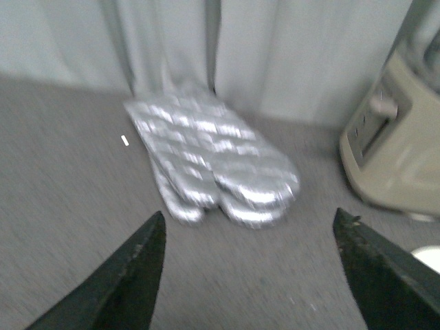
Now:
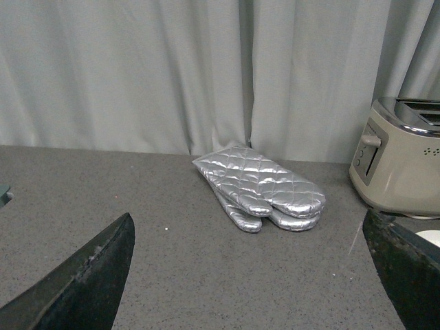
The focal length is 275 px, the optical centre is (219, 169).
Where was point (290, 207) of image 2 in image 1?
[247, 194]
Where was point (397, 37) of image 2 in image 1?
out of view
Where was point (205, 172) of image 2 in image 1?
[140, 128]
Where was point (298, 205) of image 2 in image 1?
[259, 191]
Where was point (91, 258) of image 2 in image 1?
on the gripper
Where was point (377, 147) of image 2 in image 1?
[388, 117]
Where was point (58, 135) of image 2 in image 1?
out of view
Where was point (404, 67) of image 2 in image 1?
out of view
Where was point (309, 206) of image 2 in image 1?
[273, 194]
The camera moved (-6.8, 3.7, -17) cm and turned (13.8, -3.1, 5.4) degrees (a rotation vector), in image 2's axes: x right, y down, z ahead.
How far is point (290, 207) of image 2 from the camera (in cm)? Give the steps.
In image 1: (247, 194)
Lens distortion: small
Corrected for the turn = (247, 194) rotated by (-13.8, 3.1, -5.4) degrees = (270, 260)
Parallax in y = 260 − 207 = 53 px
Pixels from centre = 260 − 169 = 91 px
Depth = (focal length × move down − pixels from centre × move ahead) ÷ parallax = (275 × 3.7 − 91 × (-17)) ÷ 53 = (1017.5 − (-1547)) ÷ 53 = 2564.5 ÷ 53 = 48.4 cm
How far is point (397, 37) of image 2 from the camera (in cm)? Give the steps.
In image 1: out of view, so can't triangulate
Estimated depth ≈ 54.1 cm
